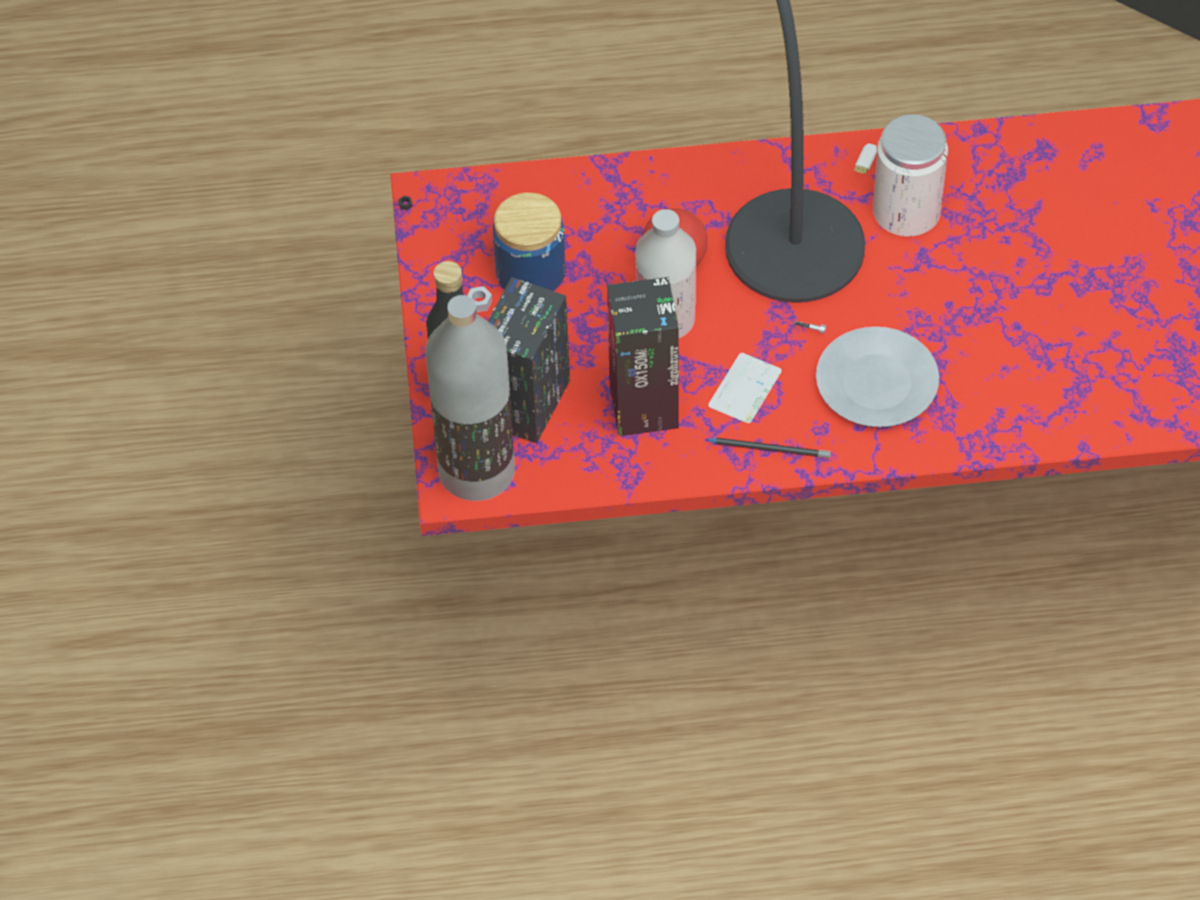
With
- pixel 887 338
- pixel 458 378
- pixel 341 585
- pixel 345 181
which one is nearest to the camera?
pixel 458 378

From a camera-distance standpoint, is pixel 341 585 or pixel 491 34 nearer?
pixel 341 585

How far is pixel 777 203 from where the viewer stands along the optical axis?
380.1 centimetres

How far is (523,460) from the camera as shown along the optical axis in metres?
3.619

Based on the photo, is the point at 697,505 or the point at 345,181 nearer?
the point at 697,505

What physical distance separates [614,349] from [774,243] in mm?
338

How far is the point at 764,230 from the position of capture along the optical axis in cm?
377.8

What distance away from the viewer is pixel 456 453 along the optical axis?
3515 mm

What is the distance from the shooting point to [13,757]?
4.127 m

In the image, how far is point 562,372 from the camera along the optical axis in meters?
3.634

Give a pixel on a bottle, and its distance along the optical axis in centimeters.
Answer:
(470, 404), 343.0 centimeters

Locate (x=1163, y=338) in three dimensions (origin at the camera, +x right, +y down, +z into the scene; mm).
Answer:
(662, -131, 3700)

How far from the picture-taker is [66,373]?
447.4 centimetres

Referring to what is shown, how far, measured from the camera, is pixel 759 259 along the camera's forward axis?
3.754 metres

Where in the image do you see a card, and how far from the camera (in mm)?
(745,388), 3669 mm

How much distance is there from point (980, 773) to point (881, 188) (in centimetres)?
82.3

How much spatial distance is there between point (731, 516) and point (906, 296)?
66.4 centimetres

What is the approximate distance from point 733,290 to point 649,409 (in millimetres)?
233

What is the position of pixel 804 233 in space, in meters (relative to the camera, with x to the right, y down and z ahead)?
(0.245, -0.259, 3.775)
